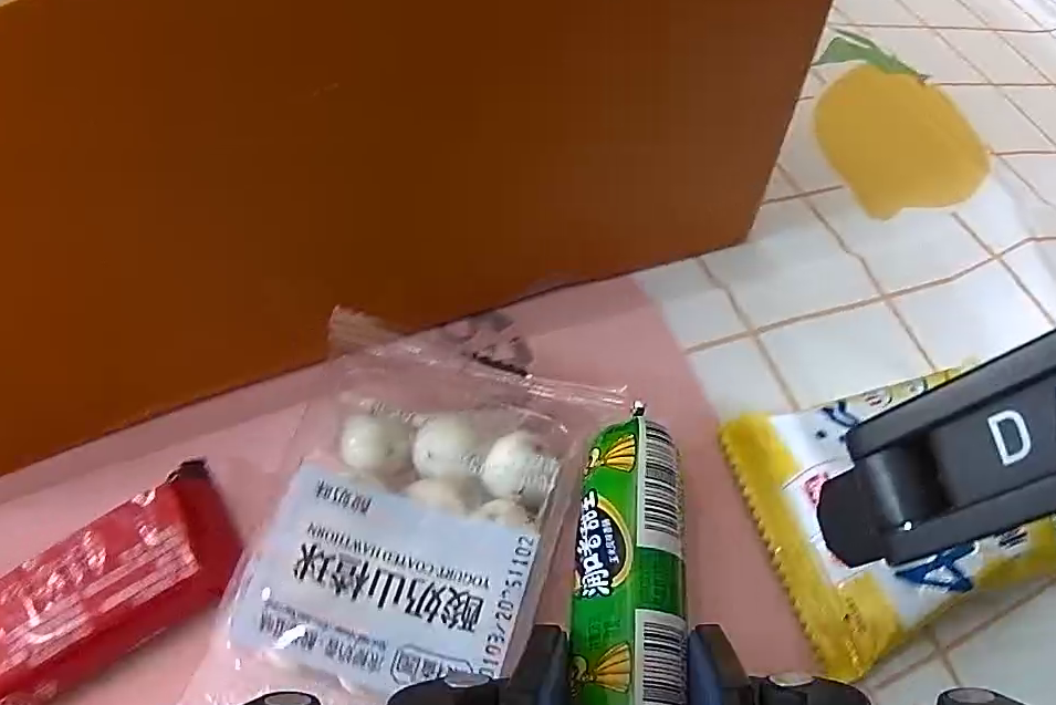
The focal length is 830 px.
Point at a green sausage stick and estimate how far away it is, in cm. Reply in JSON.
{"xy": [628, 608], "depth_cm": 14.5}
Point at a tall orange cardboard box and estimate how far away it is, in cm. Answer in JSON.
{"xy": [280, 154], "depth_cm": 14.1}
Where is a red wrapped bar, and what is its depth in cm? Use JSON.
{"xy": [37, 630], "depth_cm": 13.6}
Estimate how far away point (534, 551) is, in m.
0.163
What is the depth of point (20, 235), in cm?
12.0
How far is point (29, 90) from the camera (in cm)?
10.0
